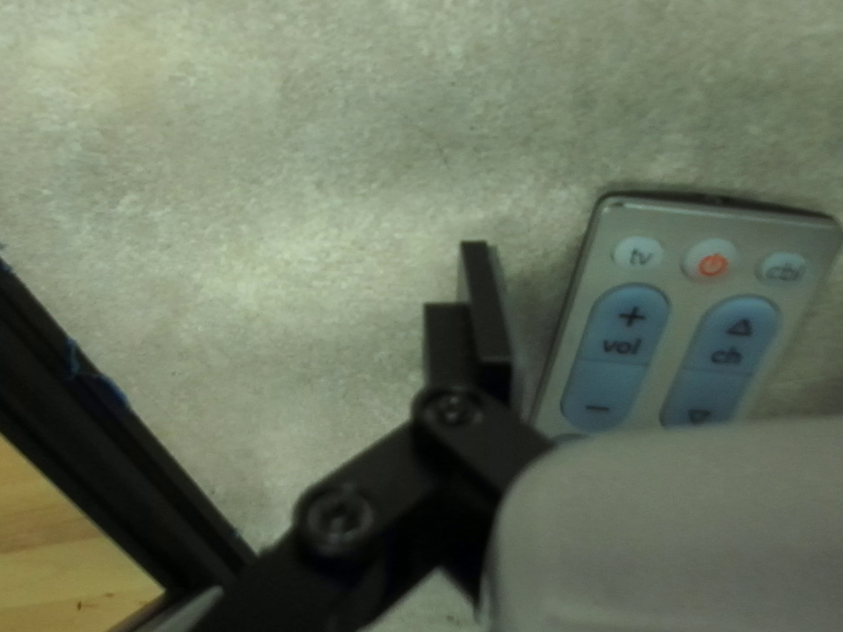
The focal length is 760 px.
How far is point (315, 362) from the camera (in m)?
0.199
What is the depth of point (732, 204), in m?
0.152
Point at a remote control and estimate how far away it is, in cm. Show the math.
Position in the image: (698, 318)
Edges: (568, 292), (780, 353)
Apparent size = sqrt((780 - 568)^2 + (353 - 292)^2) = 221 px
Actual size ≈ 4.8 cm
Depth = focal length * actual size / apparent size = 760 * 4.8 / 221 = 16.5 cm
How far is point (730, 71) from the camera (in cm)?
14.4
